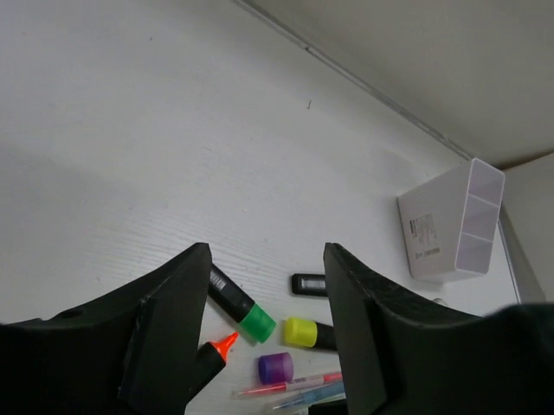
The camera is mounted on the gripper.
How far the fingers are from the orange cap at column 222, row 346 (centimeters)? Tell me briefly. Estimated at 18.8 centimetres.
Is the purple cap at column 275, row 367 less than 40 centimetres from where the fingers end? yes
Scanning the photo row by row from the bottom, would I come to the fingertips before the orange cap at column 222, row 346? No.
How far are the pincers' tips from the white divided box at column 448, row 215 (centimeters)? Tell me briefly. 40.9 centimetres from the fingertips.
